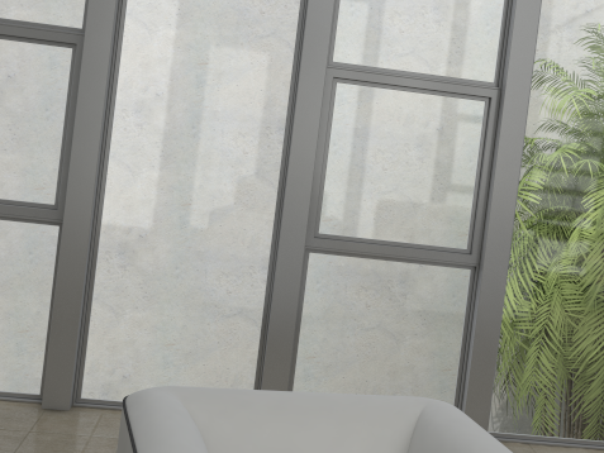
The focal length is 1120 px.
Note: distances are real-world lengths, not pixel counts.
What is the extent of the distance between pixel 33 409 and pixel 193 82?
1.54 metres

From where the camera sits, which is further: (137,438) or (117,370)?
(117,370)

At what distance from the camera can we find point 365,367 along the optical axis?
5.13 m

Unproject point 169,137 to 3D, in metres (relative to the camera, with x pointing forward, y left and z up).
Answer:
(4.99, 0.58, 0.39)

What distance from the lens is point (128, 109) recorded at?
4969 mm

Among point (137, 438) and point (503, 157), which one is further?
point (503, 157)

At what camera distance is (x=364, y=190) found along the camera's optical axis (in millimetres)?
5049

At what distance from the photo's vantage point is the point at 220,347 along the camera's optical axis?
5.09m

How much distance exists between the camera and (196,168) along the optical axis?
5.01m

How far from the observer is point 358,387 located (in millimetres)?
5137

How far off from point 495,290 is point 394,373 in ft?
1.98

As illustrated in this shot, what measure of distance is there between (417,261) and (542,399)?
88 cm

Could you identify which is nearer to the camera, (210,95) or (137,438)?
(137,438)

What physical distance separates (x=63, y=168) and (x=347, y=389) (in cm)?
158

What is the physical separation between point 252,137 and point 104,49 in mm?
730

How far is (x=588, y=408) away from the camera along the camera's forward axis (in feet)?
17.0

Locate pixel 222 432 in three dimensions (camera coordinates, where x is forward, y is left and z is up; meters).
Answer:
(2.58, 0.17, -0.46)

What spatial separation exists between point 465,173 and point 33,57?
6.41ft

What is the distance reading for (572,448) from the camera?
5.15 meters

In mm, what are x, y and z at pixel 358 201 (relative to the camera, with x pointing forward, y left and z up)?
(5051, -257, 111)

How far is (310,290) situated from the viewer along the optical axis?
5082 mm
